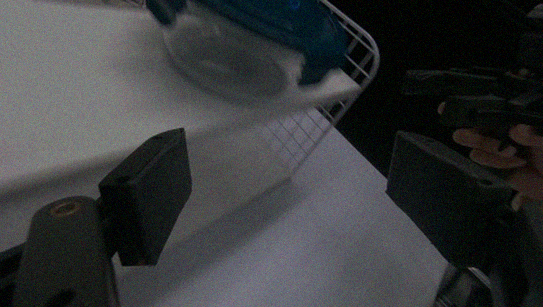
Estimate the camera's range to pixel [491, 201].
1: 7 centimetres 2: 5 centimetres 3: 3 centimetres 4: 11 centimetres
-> 1
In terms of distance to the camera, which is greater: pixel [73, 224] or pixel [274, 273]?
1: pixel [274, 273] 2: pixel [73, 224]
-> 1
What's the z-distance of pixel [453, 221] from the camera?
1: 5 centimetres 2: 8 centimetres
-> 2
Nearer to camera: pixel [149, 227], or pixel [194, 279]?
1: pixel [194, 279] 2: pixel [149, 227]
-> 2
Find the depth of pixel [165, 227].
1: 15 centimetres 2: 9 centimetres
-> 2
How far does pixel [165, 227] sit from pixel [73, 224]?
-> 3 centimetres.
